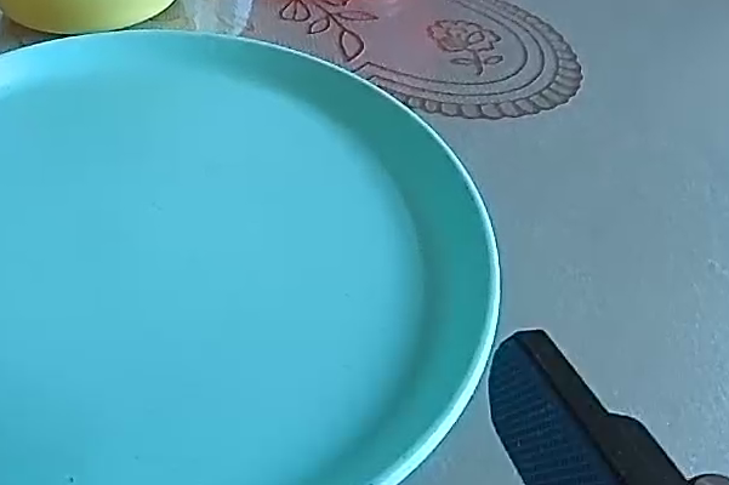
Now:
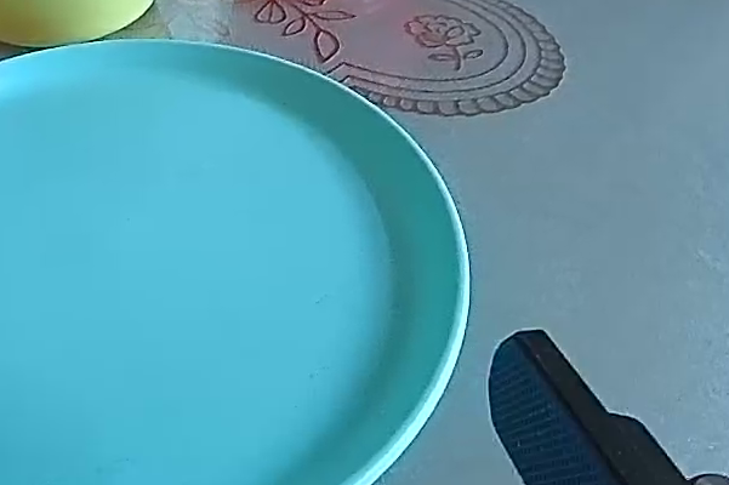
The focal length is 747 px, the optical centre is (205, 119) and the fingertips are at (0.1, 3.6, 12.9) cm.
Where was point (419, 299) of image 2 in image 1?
[449, 299]
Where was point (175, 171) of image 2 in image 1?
[204, 163]
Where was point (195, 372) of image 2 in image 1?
[228, 364]
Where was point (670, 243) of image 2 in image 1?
[678, 250]
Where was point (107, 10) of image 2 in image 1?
[132, 0]
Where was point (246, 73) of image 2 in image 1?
[275, 69]
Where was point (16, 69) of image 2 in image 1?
[40, 56]
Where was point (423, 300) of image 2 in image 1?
[454, 300]
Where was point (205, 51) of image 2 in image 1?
[232, 45]
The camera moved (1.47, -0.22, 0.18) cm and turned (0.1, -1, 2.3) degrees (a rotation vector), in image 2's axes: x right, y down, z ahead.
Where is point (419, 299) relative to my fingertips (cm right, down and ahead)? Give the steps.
Match in image 1: (449, 299)
Lens distortion: too large to triangulate
Depth ≈ 19.0 cm
Right of the camera ≈ 5.7 cm
Down from the camera ≈ 4.8 cm
Offset = (right, down, depth) − fingertips = (5.7, 4.8, 19.0) − (0.1, 3.6, 12.9) = (5.6, 1.2, 6.1) cm
Would the fingertips close on that exact spot? no
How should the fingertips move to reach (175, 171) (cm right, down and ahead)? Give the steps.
Match in image 1: (204, 163)
Lens distortion: small
With the camera's turn undone = (204, 163) rotated by (-0.1, 1, -2.3) degrees = (219, 164)
Parallax in x = 219 − 175 = 44 px
Pixels from centre = 219 − 205 = 14 px
Depth = (focal length × move right − pixels from centre × move ahead) ÷ parallax = (747 × 1.47 − 14 × 0.18) ÷ 44 = (1098.09 − 2.52) ÷ 44 = 1095.57 ÷ 44 = 24.9 cm
Right of the camera = (x − centre x) × depth ÷ focal length = (175 − 205) × 24.9 ÷ 747 = -1.0 cm
Down from the camera = (y − centre y) × depth ÷ focal length = (171 − 119) × 24.9 ÷ 747 = 1.7 cm
Offset = (right, down, depth) − fingertips = (-1.0, 1.7, 24.9) − (0.1, 3.6, 12.9) = (-1.1, -1.9, 12.0) cm
Would the fingertips close on that exact spot? no
